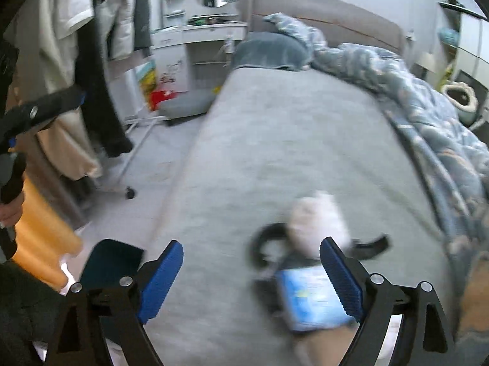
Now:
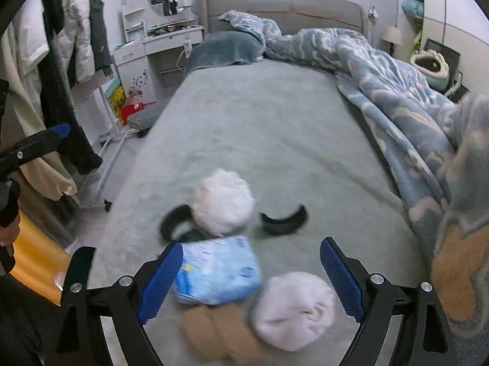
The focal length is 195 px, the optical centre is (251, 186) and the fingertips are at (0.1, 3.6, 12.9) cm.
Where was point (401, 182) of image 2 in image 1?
[445, 219]
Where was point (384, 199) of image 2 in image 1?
[431, 232]
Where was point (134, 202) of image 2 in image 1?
[206, 210]
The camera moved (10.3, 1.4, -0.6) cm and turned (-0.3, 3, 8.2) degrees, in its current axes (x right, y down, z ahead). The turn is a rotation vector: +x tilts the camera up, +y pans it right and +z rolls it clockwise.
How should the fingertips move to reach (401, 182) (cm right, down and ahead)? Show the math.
Same point in image 1: (445, 219)
Lens distortion: too large to triangulate
Depth by eye ≈ 23.0 cm
Right of the camera ≈ 22.6 cm
Down from the camera ≈ -0.6 cm
From the fingertips = (right, down, depth) - fingertips = (22.6, -0.6, 23.0) - (0.1, 3.6, 12.9) = (22.5, -4.2, 10.1) cm
Between the fingers? no
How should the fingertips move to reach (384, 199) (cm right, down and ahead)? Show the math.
Same point in image 1: (431, 232)
Lens distortion: too large to triangulate
Depth by eye ≈ 23.0 cm
Right of the camera ≈ 18.9 cm
Down from the camera ≈ 1.8 cm
From the fingertips = (right, down, depth) - fingertips = (18.9, 1.8, 23.0) - (0.1, 3.6, 12.9) = (18.8, -1.8, 10.1) cm
Between the fingers? no
